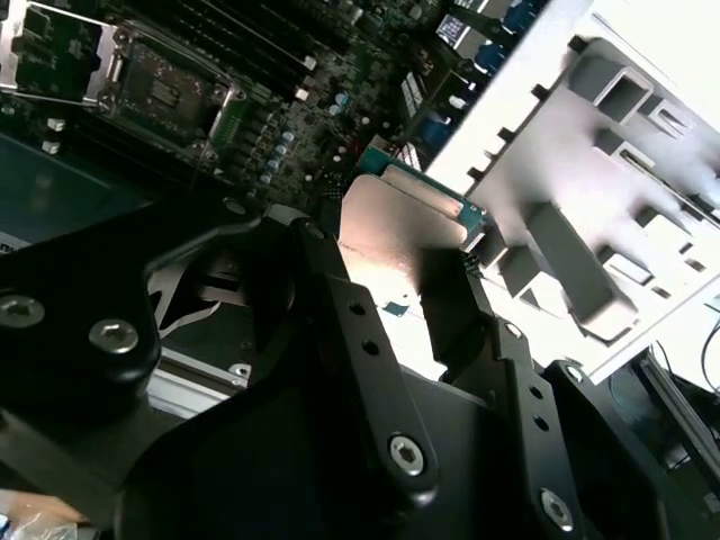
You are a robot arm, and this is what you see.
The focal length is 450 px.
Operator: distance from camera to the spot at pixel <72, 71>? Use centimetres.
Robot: 31.9 centimetres
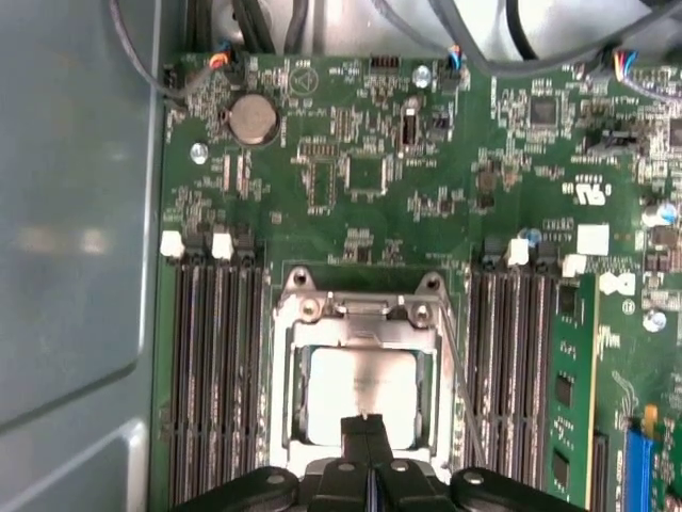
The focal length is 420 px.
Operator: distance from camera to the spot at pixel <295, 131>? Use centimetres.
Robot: 18.1 centimetres
